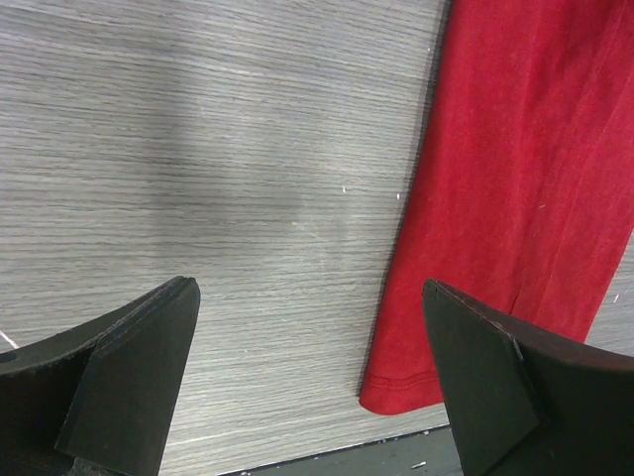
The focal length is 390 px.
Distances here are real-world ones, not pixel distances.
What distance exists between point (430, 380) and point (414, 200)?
0.124 meters

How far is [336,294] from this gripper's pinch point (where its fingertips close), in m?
0.075

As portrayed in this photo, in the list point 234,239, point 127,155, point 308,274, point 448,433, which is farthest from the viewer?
point 448,433

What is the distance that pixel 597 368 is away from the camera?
6.1 cm

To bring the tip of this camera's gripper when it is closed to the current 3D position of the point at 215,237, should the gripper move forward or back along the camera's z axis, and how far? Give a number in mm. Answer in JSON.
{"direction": "forward", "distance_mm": 38}

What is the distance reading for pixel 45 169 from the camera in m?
0.154

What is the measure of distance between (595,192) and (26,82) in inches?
13.20

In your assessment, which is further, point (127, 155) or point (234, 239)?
point (234, 239)

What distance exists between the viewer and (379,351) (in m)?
0.235

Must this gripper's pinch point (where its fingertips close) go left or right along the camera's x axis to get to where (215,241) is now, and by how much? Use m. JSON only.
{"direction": "left", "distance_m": 0.046}

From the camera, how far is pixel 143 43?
15.5cm

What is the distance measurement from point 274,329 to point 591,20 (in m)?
0.259

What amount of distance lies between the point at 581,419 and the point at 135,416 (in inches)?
3.81

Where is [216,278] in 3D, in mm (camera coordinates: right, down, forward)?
(-51, 19, 194)

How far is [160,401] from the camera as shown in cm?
11.4

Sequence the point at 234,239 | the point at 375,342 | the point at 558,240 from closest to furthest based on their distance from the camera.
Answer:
the point at 234,239 < the point at 375,342 < the point at 558,240

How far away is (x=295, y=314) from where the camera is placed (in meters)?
0.217

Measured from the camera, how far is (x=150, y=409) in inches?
4.18

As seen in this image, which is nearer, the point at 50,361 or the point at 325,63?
the point at 50,361

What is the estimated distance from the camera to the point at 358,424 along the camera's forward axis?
0.850 feet

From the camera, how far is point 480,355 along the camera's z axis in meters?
0.098

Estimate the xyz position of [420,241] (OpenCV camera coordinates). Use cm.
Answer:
(5.9, 0.1, 22.4)

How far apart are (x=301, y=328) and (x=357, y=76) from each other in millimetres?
137

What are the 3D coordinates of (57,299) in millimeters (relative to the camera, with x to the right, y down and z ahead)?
(-114, 26, 169)

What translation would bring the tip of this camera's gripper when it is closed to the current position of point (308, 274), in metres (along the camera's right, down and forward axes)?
(-0.002, 0.000, 0.063)

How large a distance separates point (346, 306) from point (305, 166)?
0.086 m

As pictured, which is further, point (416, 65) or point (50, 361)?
point (416, 65)
